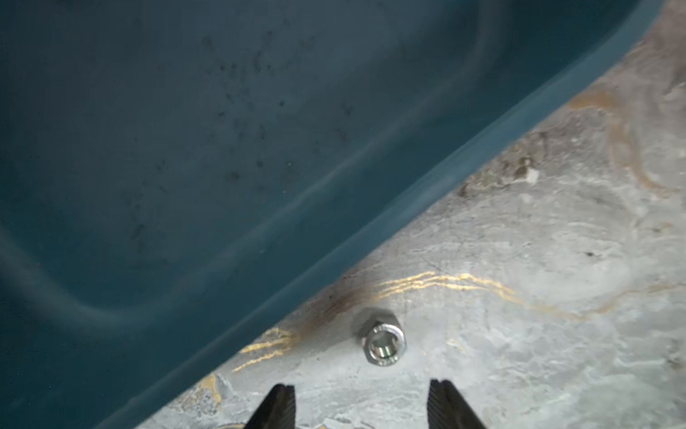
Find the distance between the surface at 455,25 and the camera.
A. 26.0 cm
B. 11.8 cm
B
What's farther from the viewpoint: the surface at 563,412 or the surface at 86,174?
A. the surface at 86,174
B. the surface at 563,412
B
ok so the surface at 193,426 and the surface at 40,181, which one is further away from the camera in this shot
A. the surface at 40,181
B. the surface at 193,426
B
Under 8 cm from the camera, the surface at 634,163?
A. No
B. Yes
A
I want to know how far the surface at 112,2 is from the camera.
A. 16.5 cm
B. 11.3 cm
B
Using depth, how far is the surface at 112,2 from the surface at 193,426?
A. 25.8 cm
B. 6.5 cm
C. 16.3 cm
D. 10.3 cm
C
